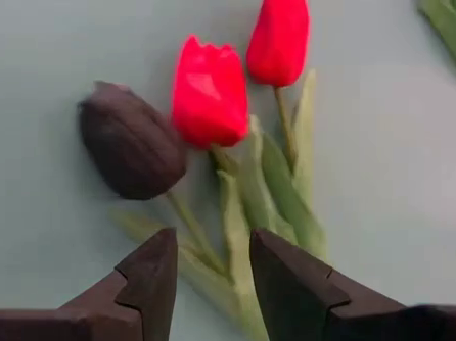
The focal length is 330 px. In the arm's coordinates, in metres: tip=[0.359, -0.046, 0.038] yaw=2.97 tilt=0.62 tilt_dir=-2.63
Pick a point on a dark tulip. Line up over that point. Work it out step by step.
Dark tulip: at (134, 143)
Going straight down, the gripper lands at: (160, 231)
Gap right in the image ≈ -0.022 m
Gap up in the image ≈ 0.034 m
Image right, in the arm's axes = (cos(yaw), sin(yaw)) = (cos(2.97), sin(2.97)) = (-0.985, 0.171)
Image up, in the arm's axes = (-sin(yaw), cos(yaw)) = (-0.171, -0.985)
Move = gap right × image right + gap up × image up = -0.022 × (-0.985, 0.171) + 0.034 × (-0.171, -0.985) = (0.016, -0.037) m
New position = tip + move = (0.359, -0.046) + (0.016, -0.037) = (0.375, -0.083) m
Length of the move = √(0.016² + (-0.037)²) = 0.040 m
Lined up before the move (within 0.02 m)? 0.040 ≥ 0.02, so no
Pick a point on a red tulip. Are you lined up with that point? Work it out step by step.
Red tulip: at (209, 112)
Going straight down, the gripper lands at: (160, 231)
Gap right in the image ≈ 0.010 m
Gap up in the image ≈ 0.049 m
Image right, in the arm's axes = (cos(yaw), sin(yaw)) = (cos(2.97), sin(2.97)) = (-0.985, 0.171)
Image up, in the arm's axes = (-sin(yaw), cos(yaw)) = (-0.171, -0.985)
Move = gap right × image right + gap up × image up = 0.010 × (-0.985, 0.171) + 0.049 × (-0.171, -0.985) = (-0.018, -0.047) m
New position = tip + move = (0.359, -0.046) + (-0.018, -0.047) = (0.341, -0.093) m
Length of the move = √((-0.018)² + (-0.047)²) = 0.050 m
Lined up (within 0.02 m)? 0.050 ≥ 0.02, so no
